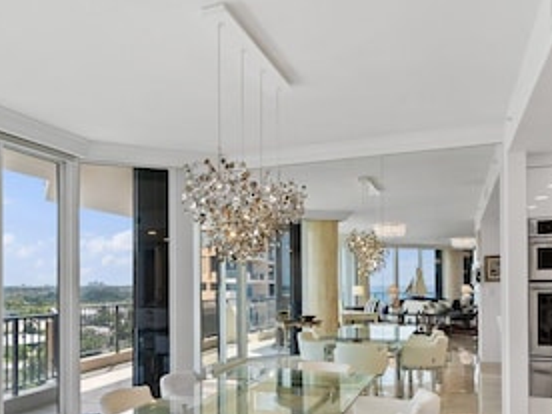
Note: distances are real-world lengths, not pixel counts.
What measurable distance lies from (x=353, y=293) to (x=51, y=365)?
11.6 ft

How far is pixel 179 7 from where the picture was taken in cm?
272

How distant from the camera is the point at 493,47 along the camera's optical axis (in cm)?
332

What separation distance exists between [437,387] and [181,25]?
18.3ft

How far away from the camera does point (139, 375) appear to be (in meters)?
5.43

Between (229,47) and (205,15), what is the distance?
0.39 meters

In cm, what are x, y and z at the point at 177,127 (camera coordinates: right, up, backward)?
(-93, 71, -487)

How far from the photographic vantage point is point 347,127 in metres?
4.90

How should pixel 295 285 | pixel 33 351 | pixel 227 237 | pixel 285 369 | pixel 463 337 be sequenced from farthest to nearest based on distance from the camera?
pixel 463 337 → pixel 295 285 → pixel 33 351 → pixel 285 369 → pixel 227 237

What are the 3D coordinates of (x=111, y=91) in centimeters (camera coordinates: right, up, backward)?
(-124, 84, -391)

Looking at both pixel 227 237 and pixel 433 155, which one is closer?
pixel 227 237

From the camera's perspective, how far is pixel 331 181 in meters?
5.98

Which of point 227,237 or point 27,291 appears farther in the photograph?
point 27,291

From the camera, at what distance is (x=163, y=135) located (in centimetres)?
511

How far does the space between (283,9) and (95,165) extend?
338 cm

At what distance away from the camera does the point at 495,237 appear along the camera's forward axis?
8.82 metres

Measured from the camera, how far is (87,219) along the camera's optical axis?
5.28 m

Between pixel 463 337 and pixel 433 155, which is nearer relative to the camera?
pixel 433 155

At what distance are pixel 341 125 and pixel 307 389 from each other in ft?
8.14

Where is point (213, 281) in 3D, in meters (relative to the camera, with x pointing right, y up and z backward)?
(-0.76, -0.90, -6.02)

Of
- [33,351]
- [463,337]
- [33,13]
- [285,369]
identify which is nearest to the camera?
[33,13]

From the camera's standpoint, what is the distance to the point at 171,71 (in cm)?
356

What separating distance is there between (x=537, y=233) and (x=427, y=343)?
1870mm
